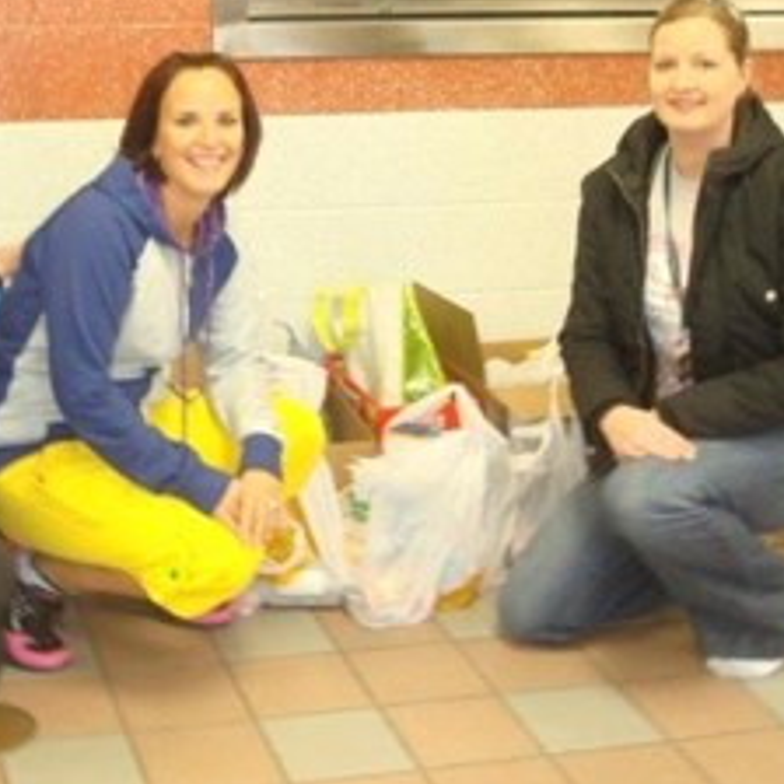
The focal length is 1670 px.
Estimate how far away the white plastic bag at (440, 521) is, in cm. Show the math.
Edges: (431, 392), (428, 618)
Real span: about 29.0 cm
Span in pixels = sqrt((431 - 428)^2 + (618 - 392)^2) = 226 px
Depth = focal length * real span / span in pixels = 1670 * 29.0 / 226 = 214.3 cm
